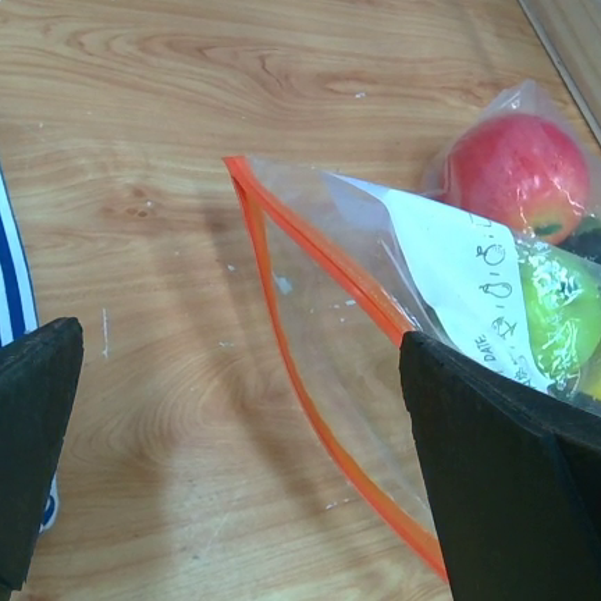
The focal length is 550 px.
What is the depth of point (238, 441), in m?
0.24
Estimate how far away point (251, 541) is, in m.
0.22
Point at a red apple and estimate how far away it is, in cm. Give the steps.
Location: (516, 173)
Edge pixels: (454, 144), (587, 197)
Size in pixels = √((587 - 454)² + (197 - 144)²) = 143 px
Real size ≈ 7.7 cm
Distance from the camera = focal length · real size / size in pixels = 550 · 7.7 / 143 = 29.6 cm
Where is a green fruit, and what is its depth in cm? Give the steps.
Location: (562, 301)
Edge pixels: (556, 250), (575, 378)
Size in pixels = √((575 - 556)² + (378 - 250)²) = 129 px
Real size ≈ 5.9 cm
Distance from the camera = focal length · real size / size in pixels = 550 · 5.9 / 129 = 25.2 cm
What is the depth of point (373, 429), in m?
0.27
